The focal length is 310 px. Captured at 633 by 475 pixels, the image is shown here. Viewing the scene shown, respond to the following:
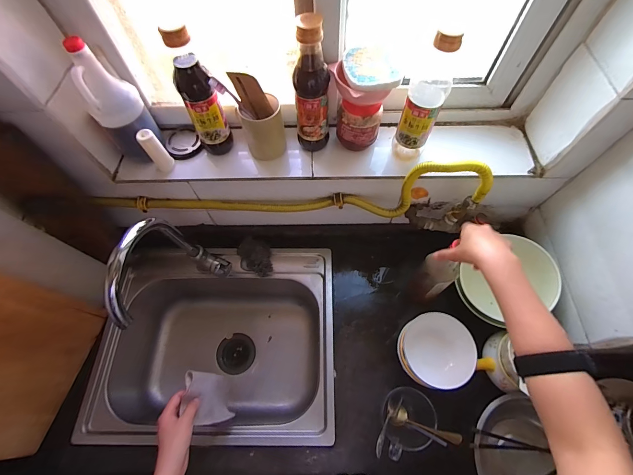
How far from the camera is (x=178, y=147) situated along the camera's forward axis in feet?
2.129

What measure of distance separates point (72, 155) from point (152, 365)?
0.576m

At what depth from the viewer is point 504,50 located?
552 mm

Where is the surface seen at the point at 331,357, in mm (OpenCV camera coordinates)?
(33, 272, 703)

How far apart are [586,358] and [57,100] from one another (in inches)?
30.99

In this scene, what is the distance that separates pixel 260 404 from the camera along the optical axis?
32.54 inches

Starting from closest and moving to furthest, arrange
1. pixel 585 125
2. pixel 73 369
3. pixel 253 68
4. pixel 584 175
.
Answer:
pixel 585 125, pixel 584 175, pixel 73 369, pixel 253 68

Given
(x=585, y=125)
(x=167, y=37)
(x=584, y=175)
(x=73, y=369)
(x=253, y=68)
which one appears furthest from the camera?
(x=253, y=68)

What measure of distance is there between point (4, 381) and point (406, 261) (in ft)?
2.752

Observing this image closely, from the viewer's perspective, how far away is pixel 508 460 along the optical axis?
61.2 cm

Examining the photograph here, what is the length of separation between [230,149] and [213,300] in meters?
0.486

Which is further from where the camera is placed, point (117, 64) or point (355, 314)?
point (355, 314)

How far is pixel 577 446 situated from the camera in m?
0.289

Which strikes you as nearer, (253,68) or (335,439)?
(335,439)

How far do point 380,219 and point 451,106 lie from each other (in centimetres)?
29.8

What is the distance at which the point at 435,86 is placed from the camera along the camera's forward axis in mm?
485

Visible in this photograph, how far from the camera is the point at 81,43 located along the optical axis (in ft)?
1.508

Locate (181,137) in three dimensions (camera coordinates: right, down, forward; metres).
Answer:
(-0.285, -0.210, 0.654)

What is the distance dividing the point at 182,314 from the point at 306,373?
0.399 meters

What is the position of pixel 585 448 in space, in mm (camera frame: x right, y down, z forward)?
(246, 193, 283)

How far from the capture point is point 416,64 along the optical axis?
0.615 meters

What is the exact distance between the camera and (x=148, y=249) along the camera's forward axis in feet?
2.664

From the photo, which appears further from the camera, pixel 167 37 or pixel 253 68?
pixel 253 68
